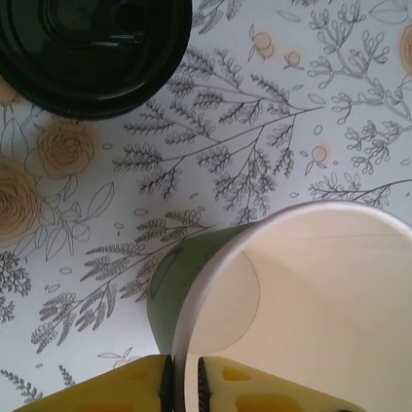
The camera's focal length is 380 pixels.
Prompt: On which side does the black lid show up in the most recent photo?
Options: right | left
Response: left

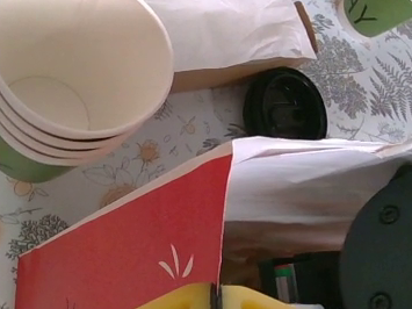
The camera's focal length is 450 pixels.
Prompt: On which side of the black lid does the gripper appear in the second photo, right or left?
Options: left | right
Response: left

